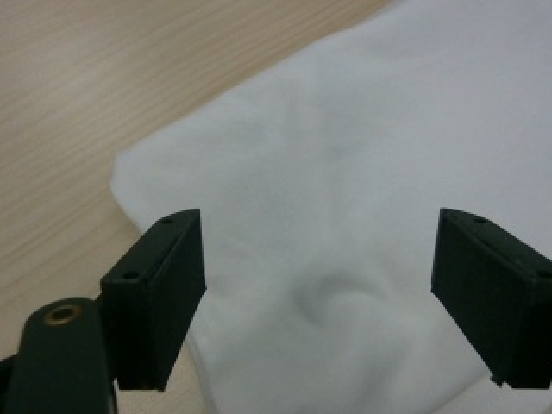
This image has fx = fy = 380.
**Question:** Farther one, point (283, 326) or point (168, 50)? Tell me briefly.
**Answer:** The farther one is point (168, 50).

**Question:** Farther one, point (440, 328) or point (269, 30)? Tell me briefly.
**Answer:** The farther one is point (269, 30).

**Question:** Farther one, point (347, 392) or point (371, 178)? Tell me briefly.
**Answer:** The farther one is point (371, 178).

